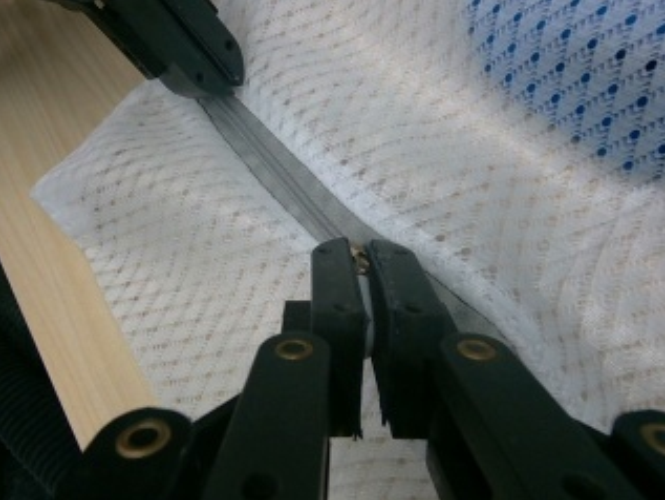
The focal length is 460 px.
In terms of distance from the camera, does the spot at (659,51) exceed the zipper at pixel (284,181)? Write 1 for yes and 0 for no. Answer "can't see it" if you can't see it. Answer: 0
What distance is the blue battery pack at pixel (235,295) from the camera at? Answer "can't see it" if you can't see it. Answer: can't see it
